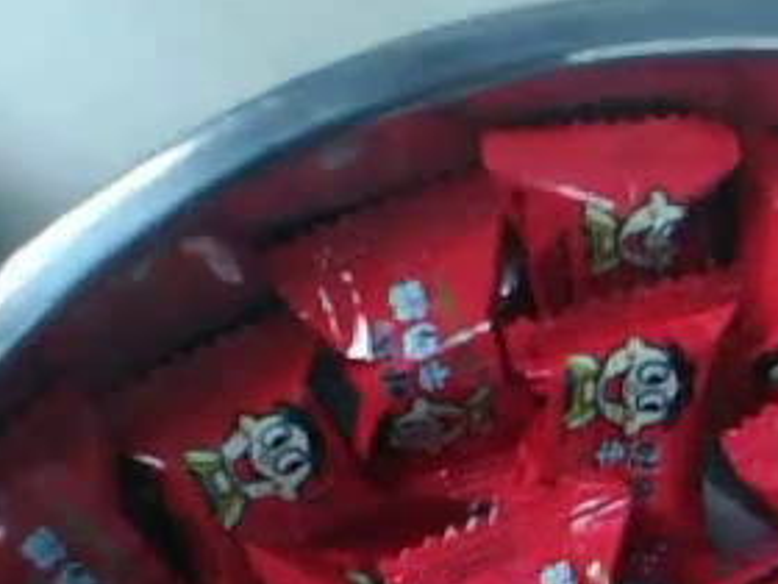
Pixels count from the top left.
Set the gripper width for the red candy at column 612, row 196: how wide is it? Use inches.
0.7
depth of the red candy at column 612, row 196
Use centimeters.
15.6
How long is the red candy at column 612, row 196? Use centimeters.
2.7
